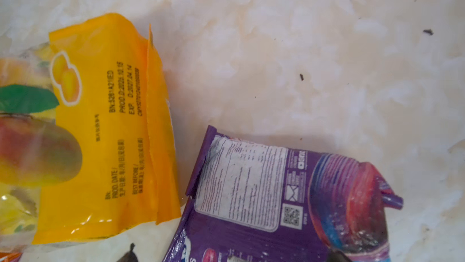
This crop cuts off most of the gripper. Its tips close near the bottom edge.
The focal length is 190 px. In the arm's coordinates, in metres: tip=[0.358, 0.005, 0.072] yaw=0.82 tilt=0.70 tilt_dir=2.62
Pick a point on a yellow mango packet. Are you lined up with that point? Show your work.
Yellow mango packet: at (83, 137)
Going straight down, the gripper lands at: (236, 246)
Offset right in the image ≈ -0.089 m
Offset up in the image ≈ 0.062 m
Image right, in the arm's axes = (cos(yaw), sin(yaw)) = (cos(0.82), sin(0.82)) = (0.682, 0.731)
Image up, in the arm's axes = (-sin(yaw), cos(yaw)) = (-0.731, 0.682)
Move = offset right * image right + offset up * image up = -0.089 * (0.682, 0.731) + 0.062 * (-0.731, 0.682) = (-0.106, -0.023) m
Goal = tip + move = (0.358, 0.005) + (-0.106, -0.023) = (0.252, -0.018) m
Length of the move = sqrt((-0.106)^2 + (-0.023)^2) = 0.108 m
Lined up (within 0.02 m)? 0.108 >= 0.02, so no
